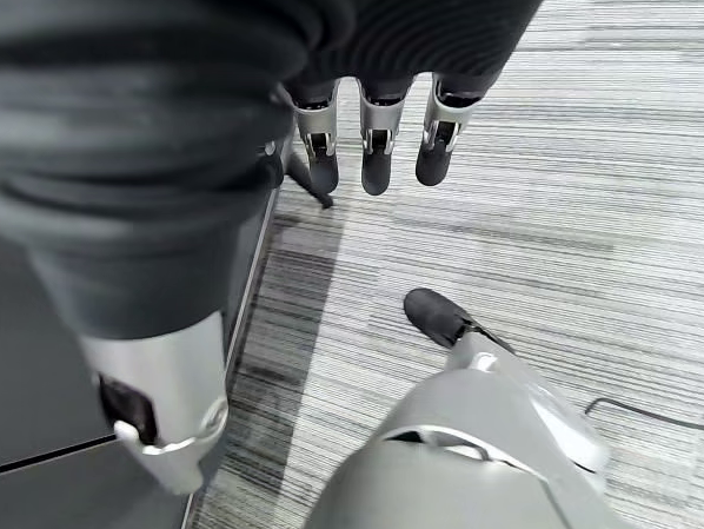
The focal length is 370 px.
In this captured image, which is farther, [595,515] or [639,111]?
[639,111]

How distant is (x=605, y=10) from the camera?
60.2 centimetres

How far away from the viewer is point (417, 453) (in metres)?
0.094

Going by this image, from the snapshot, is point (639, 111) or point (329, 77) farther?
point (639, 111)

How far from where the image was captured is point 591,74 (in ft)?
1.948

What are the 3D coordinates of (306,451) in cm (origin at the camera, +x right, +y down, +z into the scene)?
(-7.6, 31.3, 61.0)

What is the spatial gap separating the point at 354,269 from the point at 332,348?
0.141m

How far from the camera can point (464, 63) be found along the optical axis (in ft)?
0.326

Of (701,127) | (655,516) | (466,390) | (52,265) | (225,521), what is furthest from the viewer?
(225,521)

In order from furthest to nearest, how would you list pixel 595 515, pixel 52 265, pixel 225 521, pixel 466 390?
pixel 225 521 → pixel 466 390 → pixel 595 515 → pixel 52 265

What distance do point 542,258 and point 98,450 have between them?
1.899 feet

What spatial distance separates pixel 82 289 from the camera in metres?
0.061

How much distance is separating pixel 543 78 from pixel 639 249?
303 mm

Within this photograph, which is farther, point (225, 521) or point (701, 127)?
point (225, 521)

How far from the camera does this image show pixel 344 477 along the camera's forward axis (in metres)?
0.096

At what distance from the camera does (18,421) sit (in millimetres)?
228

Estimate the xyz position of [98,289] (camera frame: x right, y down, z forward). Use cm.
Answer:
(-4.3, 0.4, 6.1)

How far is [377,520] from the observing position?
76mm

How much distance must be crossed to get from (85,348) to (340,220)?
61.0cm

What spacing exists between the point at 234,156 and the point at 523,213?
0.594 meters

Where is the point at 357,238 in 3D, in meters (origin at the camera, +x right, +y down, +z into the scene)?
(0.009, -0.046, 0.656)

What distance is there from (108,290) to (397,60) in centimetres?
7.9

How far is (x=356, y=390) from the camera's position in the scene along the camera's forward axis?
60.4 cm
